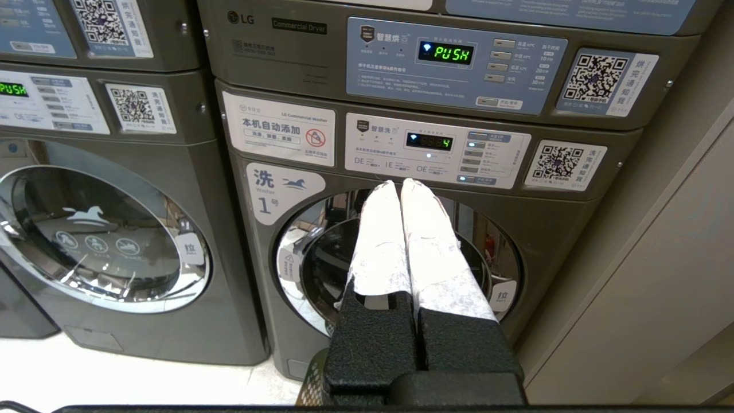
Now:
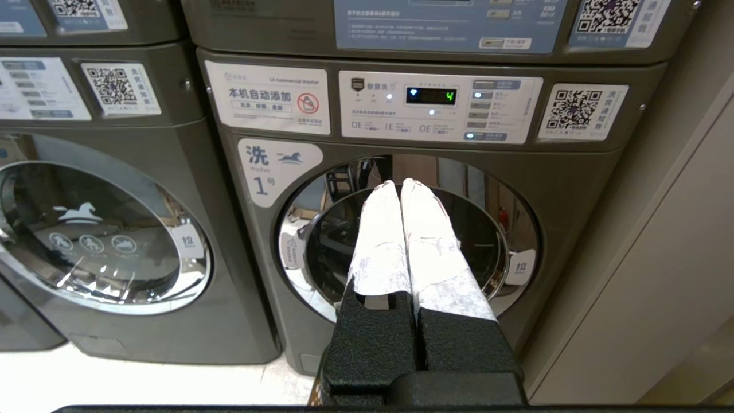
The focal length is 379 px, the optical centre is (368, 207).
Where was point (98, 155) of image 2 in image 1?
[112, 165]
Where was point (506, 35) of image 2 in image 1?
[500, 96]
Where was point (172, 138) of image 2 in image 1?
[184, 155]
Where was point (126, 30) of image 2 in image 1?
[151, 59]
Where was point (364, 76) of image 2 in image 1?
[369, 119]
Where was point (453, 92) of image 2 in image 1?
[449, 139]
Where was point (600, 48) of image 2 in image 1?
[584, 113]
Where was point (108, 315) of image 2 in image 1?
[103, 310]
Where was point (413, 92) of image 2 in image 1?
[413, 136]
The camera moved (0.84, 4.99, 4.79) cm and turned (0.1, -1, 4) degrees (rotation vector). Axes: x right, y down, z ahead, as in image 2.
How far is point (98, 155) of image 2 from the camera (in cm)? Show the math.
Same point in image 1: (112, 165)
Lens distortion: small
With the camera's turn undone = (112, 165) rotated by (-0.1, 1, -4) degrees = (119, 184)
Shift in y = 184 - 155 = 29 px
Pixels from centre = 184 - 207 = -23 px
Depth = (focal length · move down - pixels from centre · move ahead) / shift = (379 · 4.99 - (-23) · 4.79) / 29 = (1891.21 - (-110.17)) / 29 = 2001.38 / 29 = 69.0 cm
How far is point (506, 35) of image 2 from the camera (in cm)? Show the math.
Same point in image 1: (500, 96)
Lens distortion: small
With the camera's turn undone = (500, 96) rotated by (-0.1, 1, -4) degrees = (499, 87)
Shift in y = 87 - 35 = 52 px
Pixels from centre = 87 - 207 = -120 px
Depth = (focal length · move down - pixels from centre · move ahead) / shift = (379 · 4.99 - (-120) · 4.79) / 52 = (1891.21 - (-574.8)) / 52 = 2466.01 / 52 = 47.4 cm
